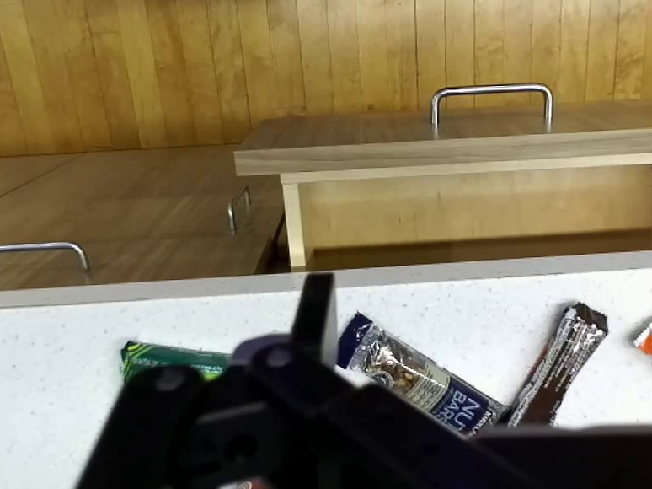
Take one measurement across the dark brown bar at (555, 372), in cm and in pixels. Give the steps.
True size: about 3.0 cm
Edge pixels: (537, 361), (572, 382)
Apparent size = sqrt((572 - 537)^2 + (382 - 361)^2) = 41 px
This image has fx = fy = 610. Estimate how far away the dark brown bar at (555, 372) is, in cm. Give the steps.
Depth = focal length * true size / apparent size = 610 * 3.0 / 41 = 44.6 cm
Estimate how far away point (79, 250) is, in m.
0.569
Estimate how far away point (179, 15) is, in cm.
120.0
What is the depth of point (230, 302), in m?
0.463
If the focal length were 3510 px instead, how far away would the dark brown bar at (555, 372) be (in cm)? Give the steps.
Depth = focal length * true size / apparent size = 3510 * 3.0 / 41 = 256.8 cm
